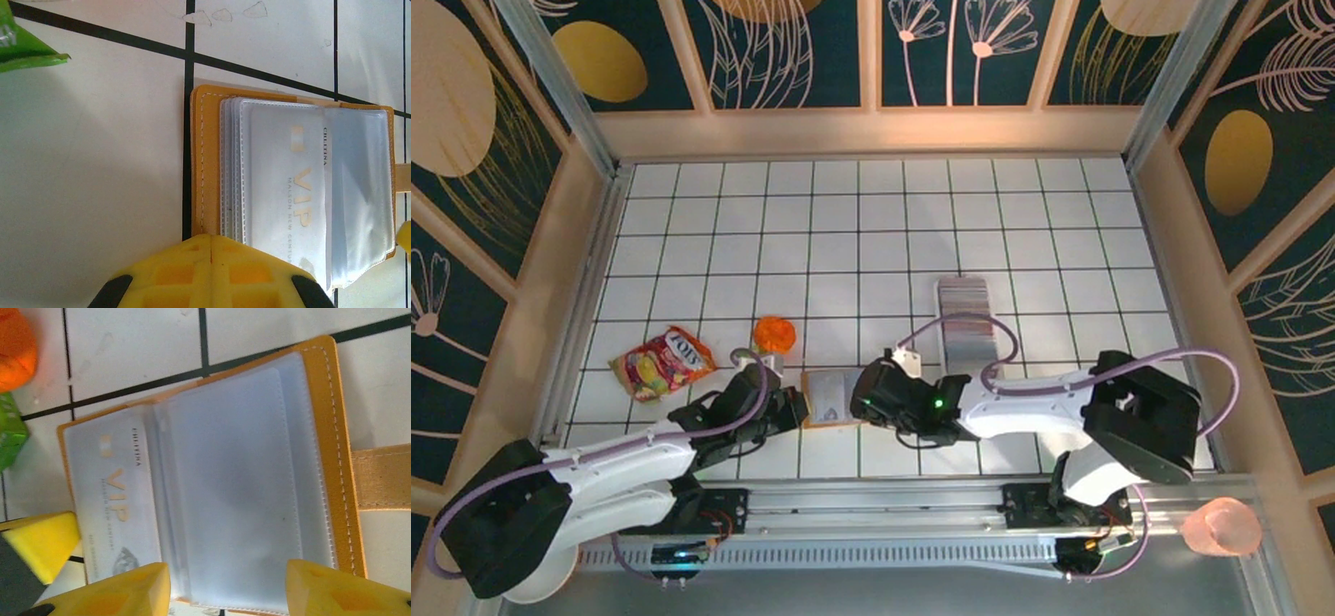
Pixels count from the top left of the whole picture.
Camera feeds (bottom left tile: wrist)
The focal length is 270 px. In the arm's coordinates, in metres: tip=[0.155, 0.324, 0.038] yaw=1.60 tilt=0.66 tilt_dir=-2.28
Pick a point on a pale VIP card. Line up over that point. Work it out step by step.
Pale VIP card: pixel (114, 508)
Spot straight below the gripper: (250, 559)
Error right in the picture ≈ -0.073 m
Error up in the picture ≈ 0.018 m
Picture right, in the arm's axes = (cos(yaw), sin(yaw)) = (cos(1.60), sin(1.60)) = (-0.029, 1.000)
Picture up, in the arm's axes = (-sin(yaw), cos(yaw)) = (-1.000, -0.029)
Move = error right × picture right + error up × picture up = -0.073 × (-0.029, 1.000) + 0.018 × (-1.000, -0.029) = (-0.016, -0.074) m
Goal = tip + move = (0.155, 0.324) + (-0.016, -0.074) = (0.139, 0.250) m
Length of the move = √((-0.016)² + (-0.074)²) = 0.076 m
Lined up before moving (within 0.02 m)? 0.076 ≥ 0.02, so no
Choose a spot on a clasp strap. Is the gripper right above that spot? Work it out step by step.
Clasp strap: pixel (396, 477)
Spot straight below the gripper: (250, 559)
Error right in the picture ≈ 0.051 m
Error up in the picture ≈ 0.034 m
Picture right, in the arm's axes = (cos(yaw), sin(yaw)) = (cos(1.60), sin(1.60)) = (-0.029, 1.000)
Picture up, in the arm's axes = (-sin(yaw), cos(yaw)) = (-1.000, -0.029)
Move = error right × picture right + error up × picture up = 0.051 × (-0.029, 1.000) + 0.034 × (-1.000, -0.029) = (-0.035, 0.050) m
Goal = tip + move = (0.155, 0.324) + (-0.035, 0.050) = (0.120, 0.374) m
Length of the move = √((-0.035)² + 0.050²) = 0.061 m
Lined up (within 0.02 m)? 0.061 ≥ 0.02, so no
